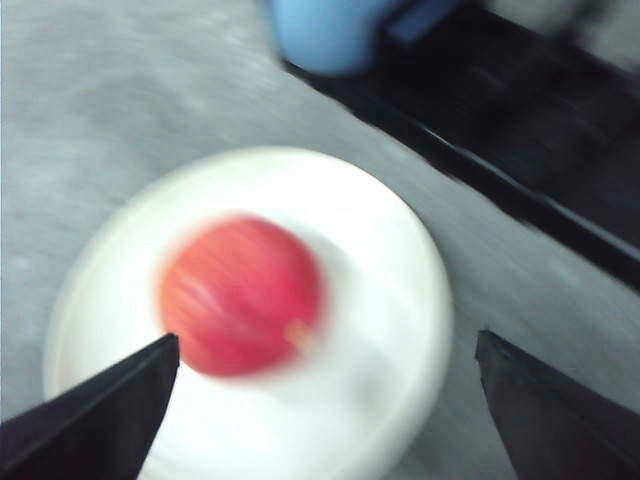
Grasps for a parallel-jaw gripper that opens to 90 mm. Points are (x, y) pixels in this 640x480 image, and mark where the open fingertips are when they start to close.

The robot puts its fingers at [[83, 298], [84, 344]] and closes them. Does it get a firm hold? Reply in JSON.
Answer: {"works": false, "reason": "too_narrow"}

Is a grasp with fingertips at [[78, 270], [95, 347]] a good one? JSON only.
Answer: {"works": false, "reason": "slips"}

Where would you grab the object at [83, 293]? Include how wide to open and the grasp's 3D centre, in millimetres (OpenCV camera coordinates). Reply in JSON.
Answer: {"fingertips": [[40, 353], [121, 325]], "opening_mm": 49, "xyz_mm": [-140, 57, 257]}

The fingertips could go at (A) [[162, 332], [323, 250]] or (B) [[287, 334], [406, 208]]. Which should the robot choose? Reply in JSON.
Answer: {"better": "A", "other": "finger_hits_object"}

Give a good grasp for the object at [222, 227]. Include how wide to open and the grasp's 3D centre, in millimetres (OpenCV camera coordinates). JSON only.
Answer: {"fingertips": [[177, 362], [315, 239]], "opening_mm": 90, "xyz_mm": [-40, 30, 227]}

